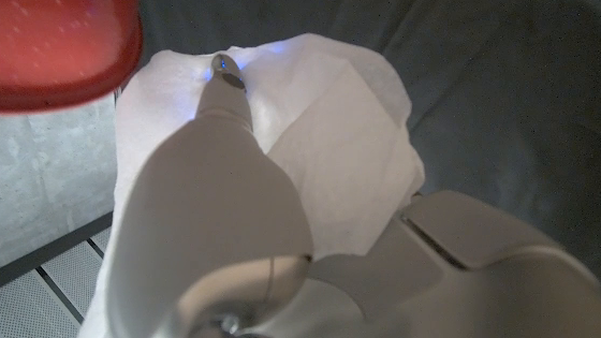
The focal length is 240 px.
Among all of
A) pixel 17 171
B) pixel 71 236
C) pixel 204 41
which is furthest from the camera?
pixel 71 236

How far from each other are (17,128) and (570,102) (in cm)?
133.0

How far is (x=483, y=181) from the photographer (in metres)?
0.368

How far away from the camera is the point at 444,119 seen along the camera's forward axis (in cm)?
37.0

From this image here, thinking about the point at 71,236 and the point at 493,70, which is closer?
the point at 493,70

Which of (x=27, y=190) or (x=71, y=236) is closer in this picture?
(x=27, y=190)

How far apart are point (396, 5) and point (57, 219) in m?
1.549

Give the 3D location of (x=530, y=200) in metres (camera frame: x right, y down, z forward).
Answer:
(0.317, 0.040, 0.348)

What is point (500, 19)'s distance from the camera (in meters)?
0.316

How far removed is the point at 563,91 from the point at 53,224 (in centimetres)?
172.4

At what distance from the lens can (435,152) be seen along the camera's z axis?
0.386m

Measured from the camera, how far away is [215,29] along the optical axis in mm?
521

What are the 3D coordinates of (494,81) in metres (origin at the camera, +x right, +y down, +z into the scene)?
(0.254, -0.106, 0.334)

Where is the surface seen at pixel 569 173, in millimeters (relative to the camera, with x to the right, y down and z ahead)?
(341, 6, 324)

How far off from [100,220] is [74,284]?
0.304 metres

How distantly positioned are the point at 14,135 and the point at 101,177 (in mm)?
401

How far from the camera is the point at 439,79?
1.179 feet

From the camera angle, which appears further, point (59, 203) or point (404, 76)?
point (59, 203)

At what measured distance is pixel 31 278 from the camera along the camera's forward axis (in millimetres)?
1052

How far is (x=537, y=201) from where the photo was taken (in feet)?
1.134

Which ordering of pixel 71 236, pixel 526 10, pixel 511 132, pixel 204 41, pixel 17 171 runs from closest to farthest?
pixel 526 10, pixel 511 132, pixel 204 41, pixel 17 171, pixel 71 236

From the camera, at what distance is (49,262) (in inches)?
43.50

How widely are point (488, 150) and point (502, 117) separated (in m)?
0.043
